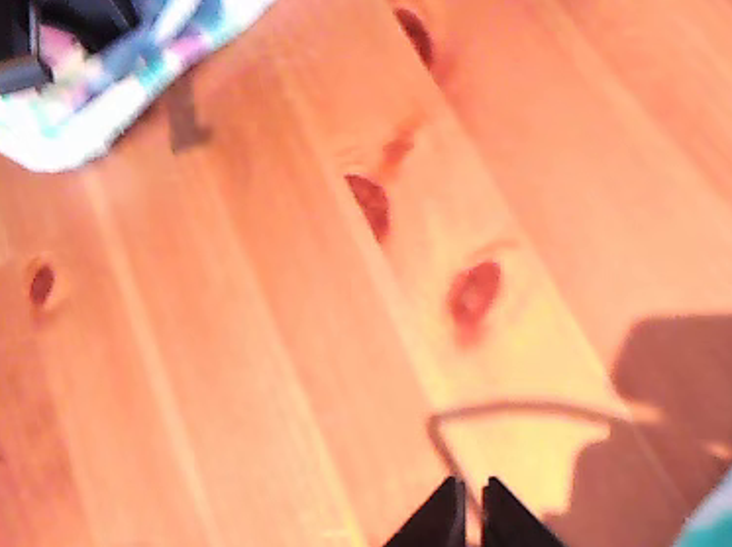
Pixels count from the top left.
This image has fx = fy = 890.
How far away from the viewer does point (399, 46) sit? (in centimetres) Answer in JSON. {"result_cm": 34.9}
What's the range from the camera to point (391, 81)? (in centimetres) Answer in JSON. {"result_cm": 34.5}
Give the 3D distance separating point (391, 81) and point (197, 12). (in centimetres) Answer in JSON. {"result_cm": 9.0}
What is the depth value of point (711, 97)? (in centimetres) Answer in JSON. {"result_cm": 28.9}
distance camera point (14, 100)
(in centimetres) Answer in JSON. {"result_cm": 36.6}
